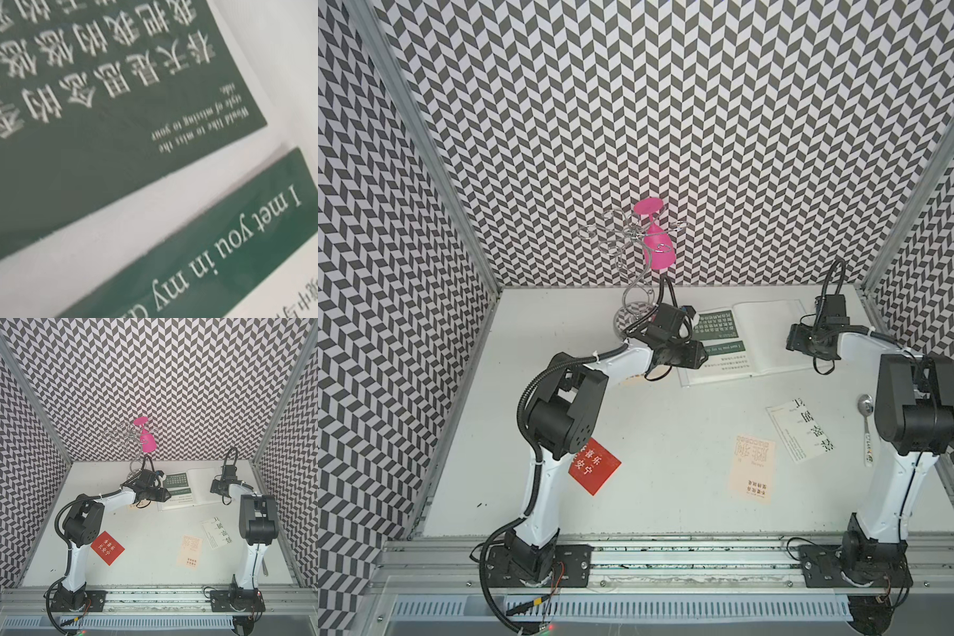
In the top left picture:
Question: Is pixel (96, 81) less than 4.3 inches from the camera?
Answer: no

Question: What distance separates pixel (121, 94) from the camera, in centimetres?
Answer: 18.2

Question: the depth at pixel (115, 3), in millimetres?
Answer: 195

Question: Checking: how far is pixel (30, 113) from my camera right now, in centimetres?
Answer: 16.0

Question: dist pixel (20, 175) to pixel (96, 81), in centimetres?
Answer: 4.8

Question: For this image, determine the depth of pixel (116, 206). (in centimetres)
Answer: 16.6

